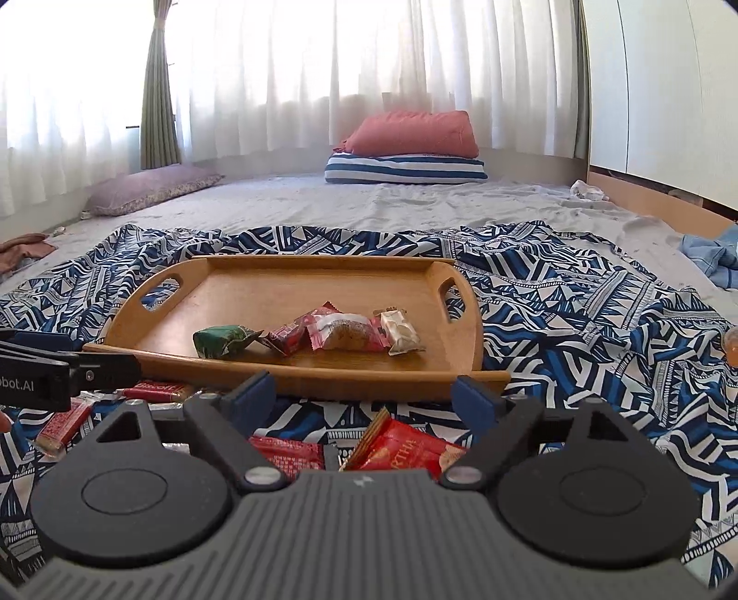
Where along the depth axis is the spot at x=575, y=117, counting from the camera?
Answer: approximately 134.4 cm
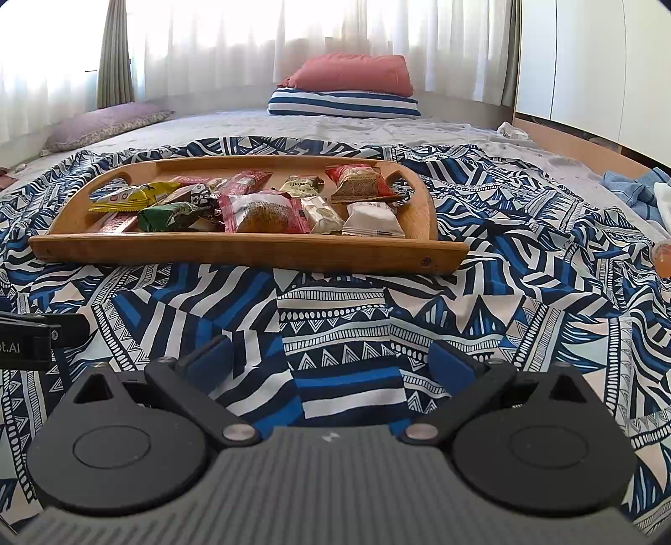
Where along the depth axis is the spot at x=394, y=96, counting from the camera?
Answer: approximately 117.0 cm
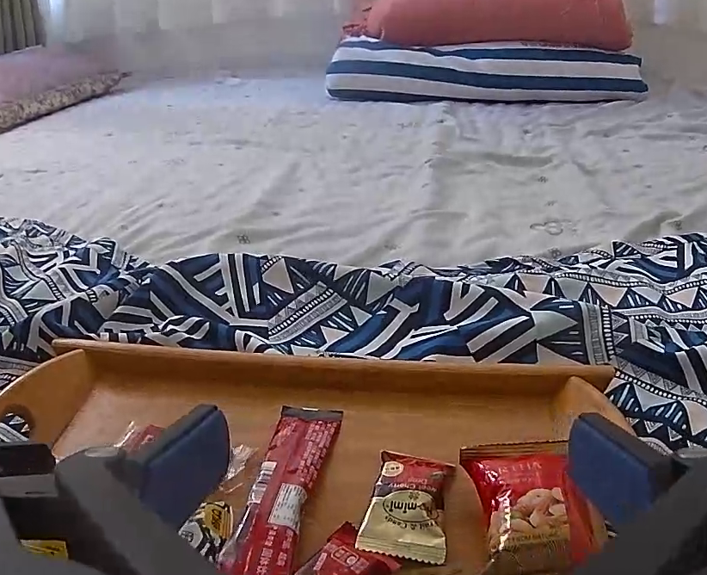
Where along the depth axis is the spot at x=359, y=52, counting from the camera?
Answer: approximately 120.5 cm
